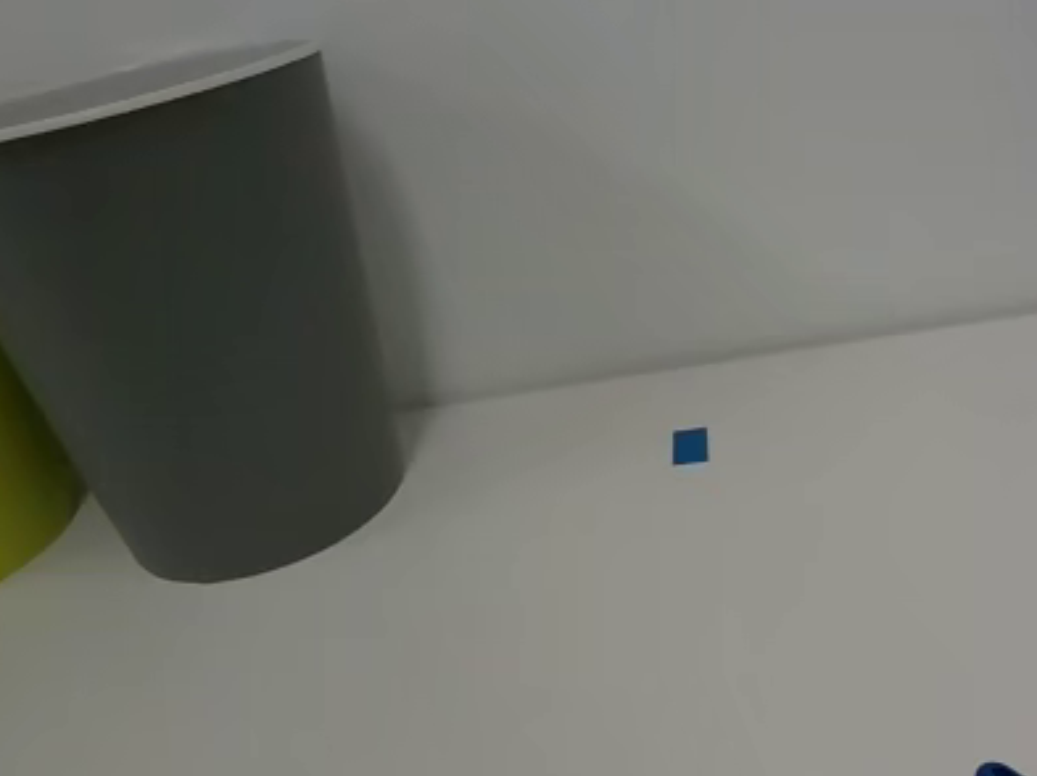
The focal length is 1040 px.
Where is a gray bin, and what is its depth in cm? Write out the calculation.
Position in the image: (199, 320)
Opposite edges: (9, 359), (367, 283)
Apparent span = √((367 - 9)² + (359 - 283)²) = 366 px
Physical span ≈ 17.0 cm
Distance = focal length · physical span / apparent span = 1040 · 17.0 / 366 = 48.3 cm
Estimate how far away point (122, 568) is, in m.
0.56
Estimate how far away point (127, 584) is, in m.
0.54
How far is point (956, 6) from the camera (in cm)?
53.7
